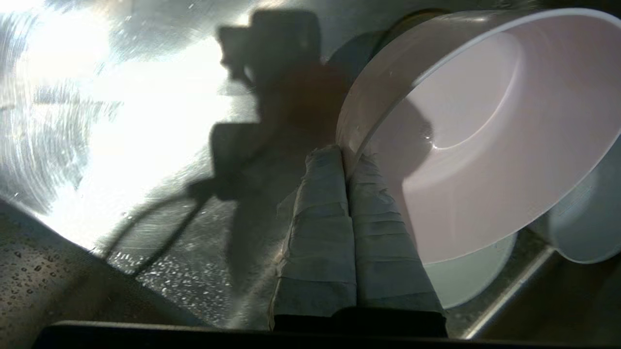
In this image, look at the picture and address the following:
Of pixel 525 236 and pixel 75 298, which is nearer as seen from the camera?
pixel 75 298

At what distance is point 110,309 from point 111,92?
0.146 m

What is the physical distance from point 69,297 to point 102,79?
0.143 metres

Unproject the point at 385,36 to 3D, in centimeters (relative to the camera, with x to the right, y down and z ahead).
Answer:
(5.4, -10.2, 22.8)

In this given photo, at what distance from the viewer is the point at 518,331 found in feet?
1.020

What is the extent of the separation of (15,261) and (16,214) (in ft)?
0.097

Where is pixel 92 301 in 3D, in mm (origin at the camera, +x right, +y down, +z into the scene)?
(-147, 84, 207)

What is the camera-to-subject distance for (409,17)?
0.762 ft

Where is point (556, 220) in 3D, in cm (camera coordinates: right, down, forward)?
(24.7, 4.6, 31.3)

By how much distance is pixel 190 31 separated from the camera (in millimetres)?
192

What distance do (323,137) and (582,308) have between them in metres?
0.301

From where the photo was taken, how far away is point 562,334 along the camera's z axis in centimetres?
29.6

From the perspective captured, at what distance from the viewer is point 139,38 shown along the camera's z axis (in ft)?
0.606

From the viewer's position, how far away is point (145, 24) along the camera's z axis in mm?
184

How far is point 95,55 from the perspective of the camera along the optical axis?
0.180 metres

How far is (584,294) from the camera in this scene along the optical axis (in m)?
0.298

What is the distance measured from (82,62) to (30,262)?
0.128m

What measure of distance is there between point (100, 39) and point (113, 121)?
47mm

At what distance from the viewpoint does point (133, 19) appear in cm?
18.1

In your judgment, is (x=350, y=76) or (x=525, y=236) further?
(x=525, y=236)
